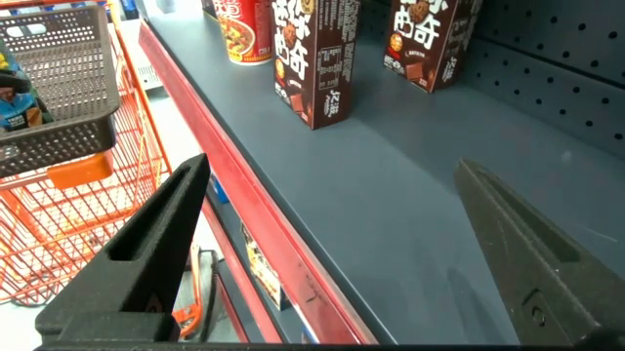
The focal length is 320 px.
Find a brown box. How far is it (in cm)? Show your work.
Pixel: (433, 23)
Edge pixels: (388, 36), (466, 47)
Span in pixels = √((466 − 388)² + (47 − 36)²) = 79 px
Actual span ≈ 9.6 cm
Depth = focal length × actual span ÷ span in pixels = 320 × 9.6 ÷ 79 = 38.9 cm
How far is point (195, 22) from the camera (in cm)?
57.1
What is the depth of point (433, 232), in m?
0.252
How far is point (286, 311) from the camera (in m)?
0.497
